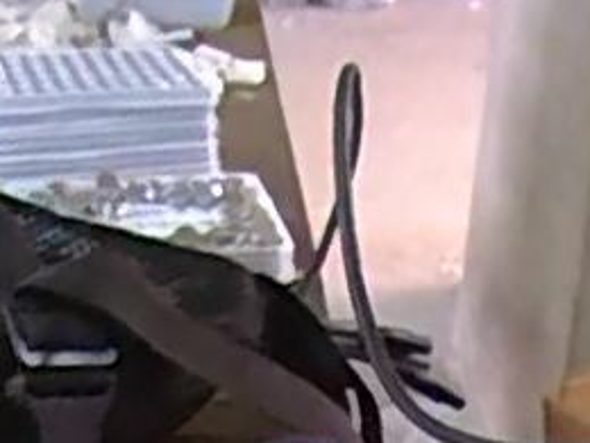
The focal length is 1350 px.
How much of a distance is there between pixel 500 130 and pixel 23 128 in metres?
1.388

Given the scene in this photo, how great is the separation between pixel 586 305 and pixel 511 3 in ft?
1.782

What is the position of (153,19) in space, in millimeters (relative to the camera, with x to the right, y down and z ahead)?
(-121, -172, 1145)

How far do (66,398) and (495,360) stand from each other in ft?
5.105

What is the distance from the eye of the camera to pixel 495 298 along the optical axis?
1940 millimetres

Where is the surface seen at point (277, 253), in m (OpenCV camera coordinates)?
(-0.008, 0.015, 0.632)

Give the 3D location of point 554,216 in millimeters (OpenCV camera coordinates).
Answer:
(361, -6, 1908)

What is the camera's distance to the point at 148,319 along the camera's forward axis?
47.2cm

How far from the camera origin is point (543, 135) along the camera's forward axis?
188.3cm

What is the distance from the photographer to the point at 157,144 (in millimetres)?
708

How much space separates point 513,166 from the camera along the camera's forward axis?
6.314 feet

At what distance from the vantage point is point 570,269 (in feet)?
6.299

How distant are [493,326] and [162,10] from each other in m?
0.936

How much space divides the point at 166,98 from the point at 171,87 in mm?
13

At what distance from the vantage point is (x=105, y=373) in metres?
0.457

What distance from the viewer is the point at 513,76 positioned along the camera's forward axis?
76.37 inches

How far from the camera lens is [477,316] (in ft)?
6.393
